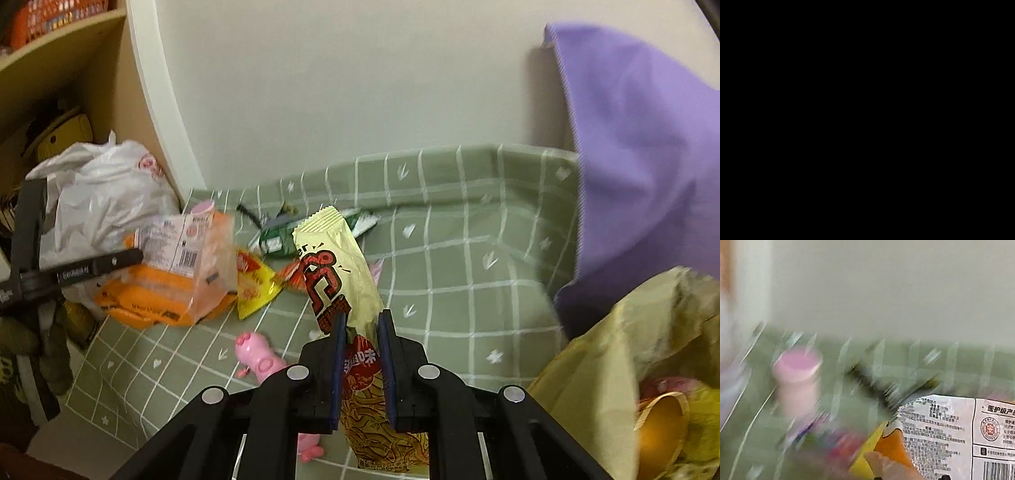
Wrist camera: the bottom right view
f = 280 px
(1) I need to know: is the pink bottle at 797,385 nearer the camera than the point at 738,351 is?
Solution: No
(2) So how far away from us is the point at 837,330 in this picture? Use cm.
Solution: 37.3 centimeters
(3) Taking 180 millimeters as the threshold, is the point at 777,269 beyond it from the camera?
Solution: Yes
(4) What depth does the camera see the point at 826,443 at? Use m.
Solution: 0.298 meters
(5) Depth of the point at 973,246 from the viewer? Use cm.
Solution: 29.2 centimeters
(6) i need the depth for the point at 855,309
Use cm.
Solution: 35.5 centimeters
